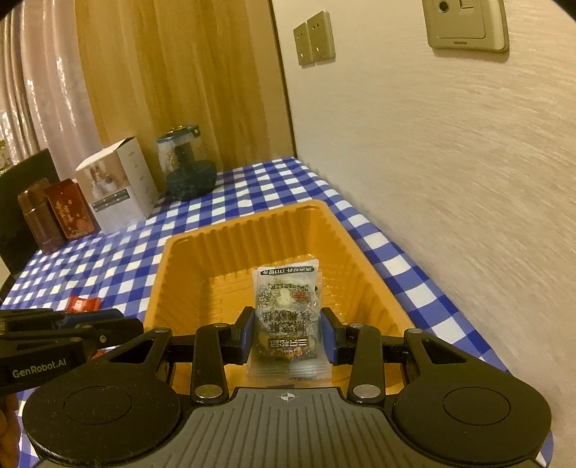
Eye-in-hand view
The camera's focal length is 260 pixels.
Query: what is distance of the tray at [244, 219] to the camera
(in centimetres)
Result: 34.1 cm.
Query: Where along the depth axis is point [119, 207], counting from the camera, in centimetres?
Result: 52.8 cm.
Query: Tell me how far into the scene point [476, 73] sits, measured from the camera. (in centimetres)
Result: 13.5 cm.
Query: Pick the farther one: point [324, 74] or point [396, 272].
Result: Point [324, 74].
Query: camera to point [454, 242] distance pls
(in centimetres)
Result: 23.4 cm.
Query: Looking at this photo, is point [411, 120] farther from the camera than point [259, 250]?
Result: No.
